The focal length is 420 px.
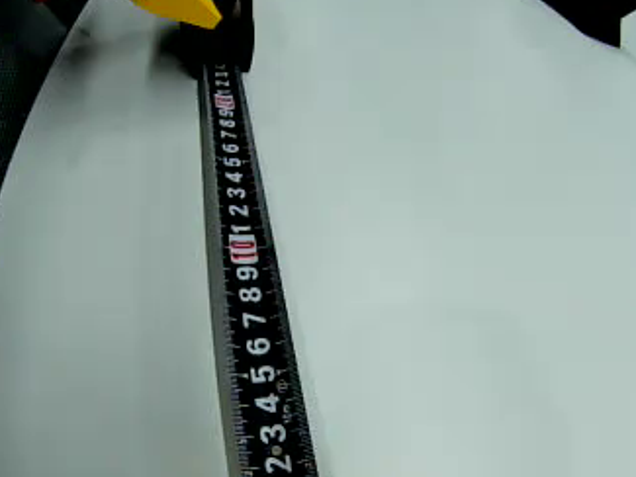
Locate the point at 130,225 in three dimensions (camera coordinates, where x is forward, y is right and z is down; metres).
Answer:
(0.176, -0.085, -0.008)

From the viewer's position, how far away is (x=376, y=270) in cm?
17.2

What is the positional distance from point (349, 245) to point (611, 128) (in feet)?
0.883

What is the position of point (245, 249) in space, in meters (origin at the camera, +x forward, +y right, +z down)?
(0.160, -0.028, 0.004)

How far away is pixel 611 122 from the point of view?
0.279 metres

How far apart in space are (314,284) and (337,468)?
0.072 m

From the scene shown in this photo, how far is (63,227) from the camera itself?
6.84 inches

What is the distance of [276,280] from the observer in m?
0.154

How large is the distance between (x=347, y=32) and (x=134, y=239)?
223mm

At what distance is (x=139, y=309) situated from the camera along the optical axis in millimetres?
154

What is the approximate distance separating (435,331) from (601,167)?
0.636ft

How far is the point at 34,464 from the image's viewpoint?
0.112 meters

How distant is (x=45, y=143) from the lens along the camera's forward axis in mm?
208

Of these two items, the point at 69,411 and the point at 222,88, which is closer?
the point at 69,411

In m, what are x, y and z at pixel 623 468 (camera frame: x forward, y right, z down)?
(0.129, 0.143, 0.097)

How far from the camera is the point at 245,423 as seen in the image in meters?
0.113

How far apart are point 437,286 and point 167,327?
11.2 cm

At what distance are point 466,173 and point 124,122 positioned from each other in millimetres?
195

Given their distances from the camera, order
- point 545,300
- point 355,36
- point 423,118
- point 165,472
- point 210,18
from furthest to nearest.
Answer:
point 355,36 → point 423,118 → point 210,18 → point 545,300 → point 165,472

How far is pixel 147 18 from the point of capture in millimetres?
301

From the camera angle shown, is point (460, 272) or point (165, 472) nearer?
point (165, 472)

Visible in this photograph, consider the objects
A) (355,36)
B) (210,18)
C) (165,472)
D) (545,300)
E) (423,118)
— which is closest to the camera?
(165,472)

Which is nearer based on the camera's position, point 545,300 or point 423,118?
point 545,300
